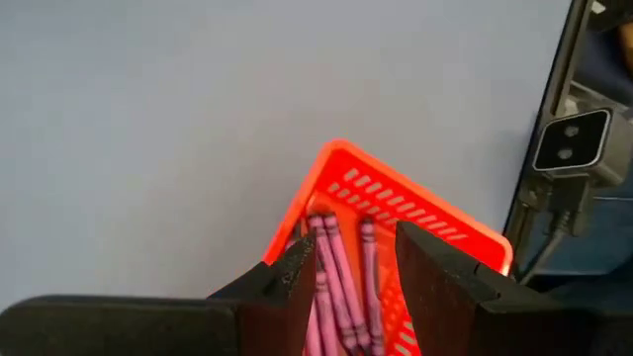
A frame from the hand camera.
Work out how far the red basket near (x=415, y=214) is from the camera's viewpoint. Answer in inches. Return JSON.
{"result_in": 6.8}
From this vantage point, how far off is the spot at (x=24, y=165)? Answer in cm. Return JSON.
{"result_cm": 16.4}
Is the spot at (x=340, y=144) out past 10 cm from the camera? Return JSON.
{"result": true}
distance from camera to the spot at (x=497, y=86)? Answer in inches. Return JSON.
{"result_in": 10.0}
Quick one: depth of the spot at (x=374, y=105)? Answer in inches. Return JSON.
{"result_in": 8.8}
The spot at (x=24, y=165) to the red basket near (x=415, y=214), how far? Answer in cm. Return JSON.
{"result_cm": 20.7}
